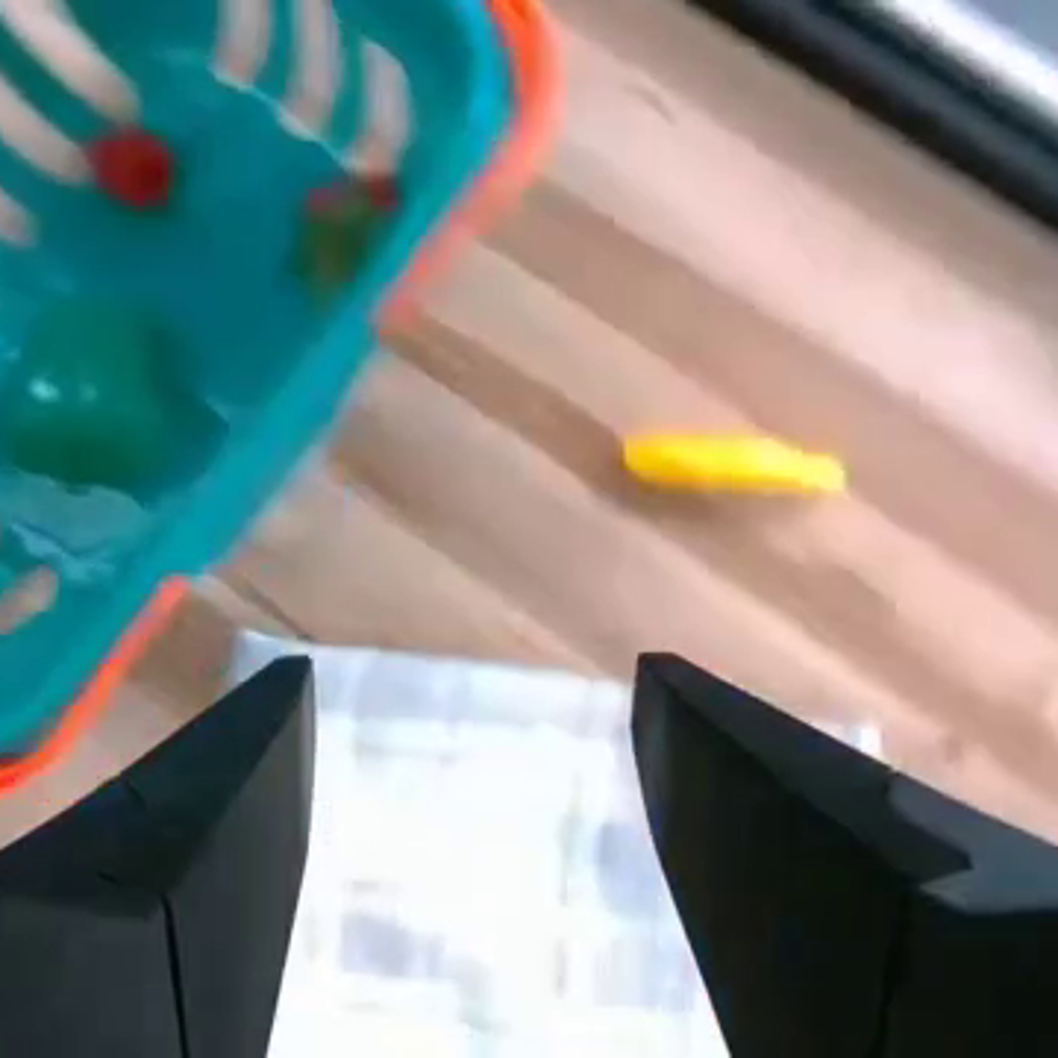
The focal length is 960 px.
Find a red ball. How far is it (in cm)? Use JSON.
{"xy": [136, 166], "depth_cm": 29.4}
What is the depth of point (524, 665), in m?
0.29
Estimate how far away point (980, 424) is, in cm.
29.0
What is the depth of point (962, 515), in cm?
28.9
